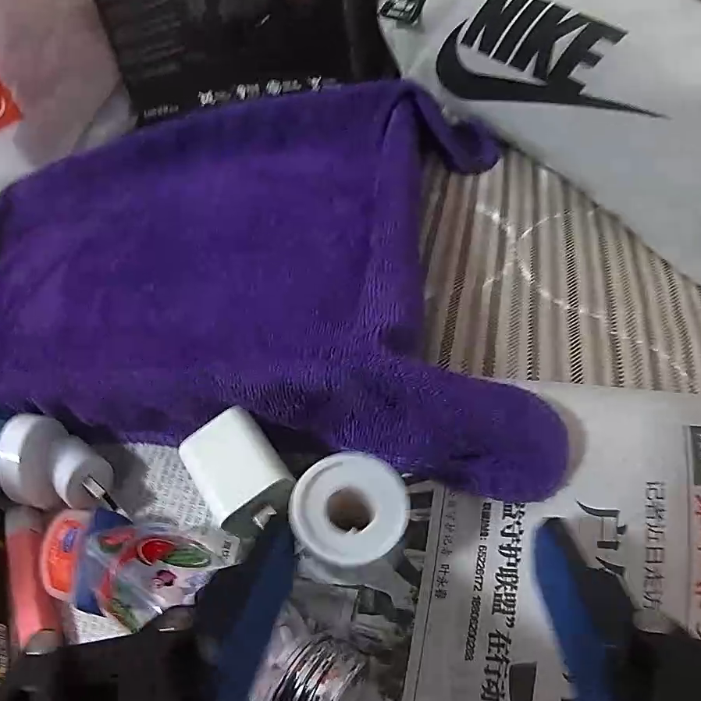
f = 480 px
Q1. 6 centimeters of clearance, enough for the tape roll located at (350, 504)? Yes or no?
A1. yes

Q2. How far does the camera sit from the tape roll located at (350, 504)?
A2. 120 millimeters

